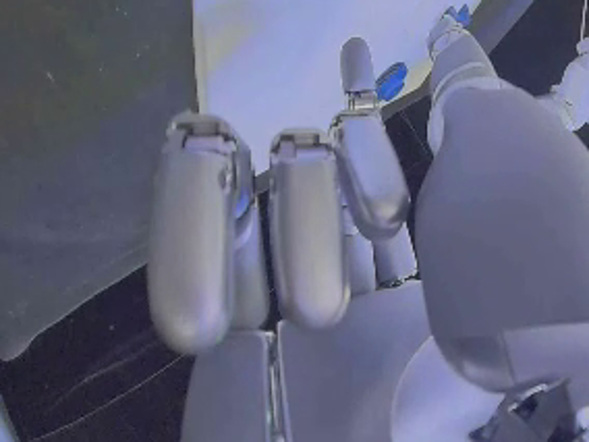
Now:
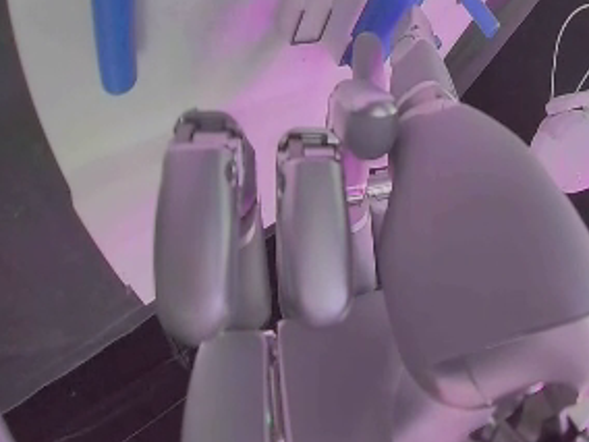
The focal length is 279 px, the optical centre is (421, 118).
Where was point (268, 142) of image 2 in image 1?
[357, 20]
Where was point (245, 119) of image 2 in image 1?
out of view
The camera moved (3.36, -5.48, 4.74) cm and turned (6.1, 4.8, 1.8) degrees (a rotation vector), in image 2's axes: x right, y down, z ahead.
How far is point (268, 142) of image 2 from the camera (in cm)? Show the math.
In image 1: (357, 20)
Lens distortion: too large to triangulate
Depth by eye ≈ 18.3 cm
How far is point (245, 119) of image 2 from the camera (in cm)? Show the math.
In image 1: out of view, so can't triangulate
Depth by eye ≈ 14.8 cm
